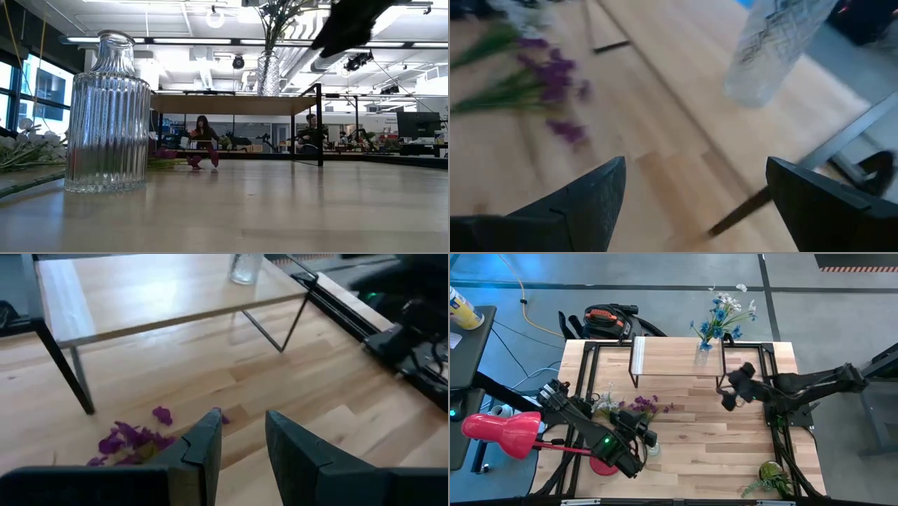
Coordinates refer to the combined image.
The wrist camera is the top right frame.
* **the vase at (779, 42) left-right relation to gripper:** right
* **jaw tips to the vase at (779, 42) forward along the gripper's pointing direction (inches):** 3.6
